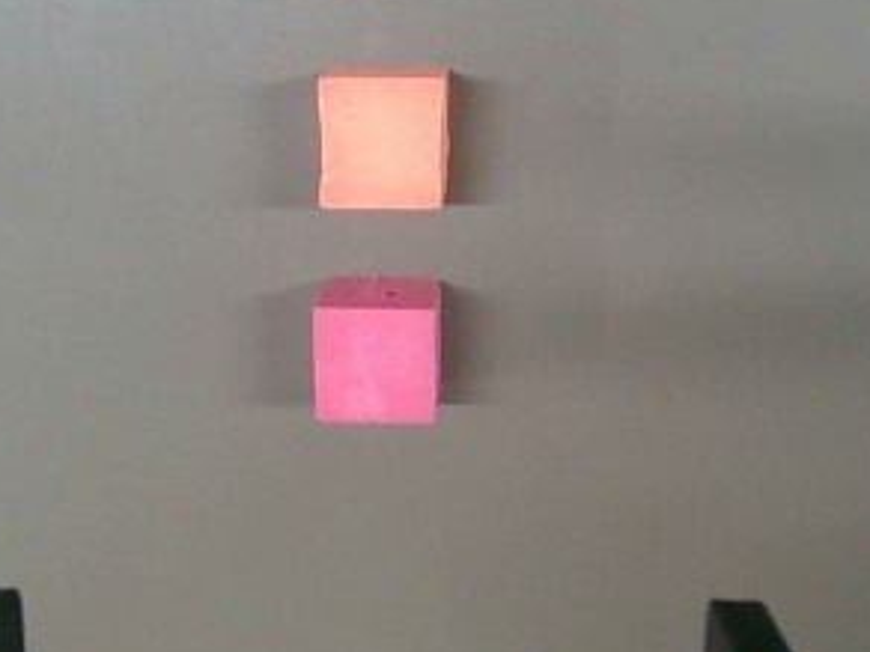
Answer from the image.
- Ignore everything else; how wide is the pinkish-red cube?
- Around 6 centimetres.
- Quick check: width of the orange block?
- Around 6 centimetres.
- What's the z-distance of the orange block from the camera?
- Around 54 centimetres.
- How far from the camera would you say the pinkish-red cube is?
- Around 56 centimetres.
